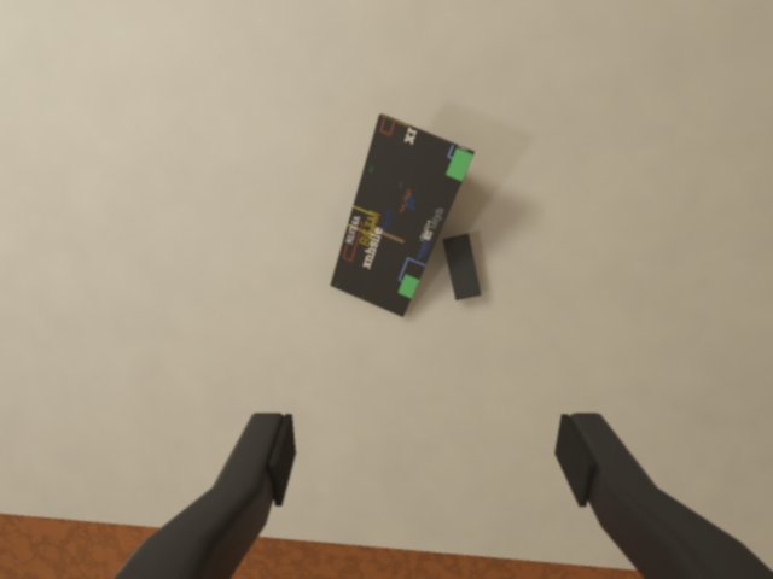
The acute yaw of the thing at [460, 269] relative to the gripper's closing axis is 77°.
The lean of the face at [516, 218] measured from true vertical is 90°.
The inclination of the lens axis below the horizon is 75°.
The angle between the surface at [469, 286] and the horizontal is 0°.
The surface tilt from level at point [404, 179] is 21°.
